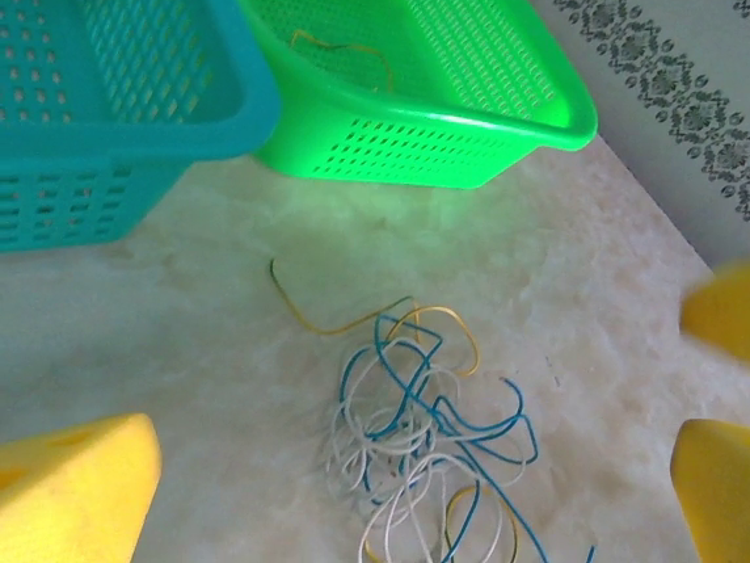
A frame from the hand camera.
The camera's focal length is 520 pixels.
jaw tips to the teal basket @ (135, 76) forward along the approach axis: 0.183 m
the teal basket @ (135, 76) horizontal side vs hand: left
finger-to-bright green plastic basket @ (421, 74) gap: 0.416 m
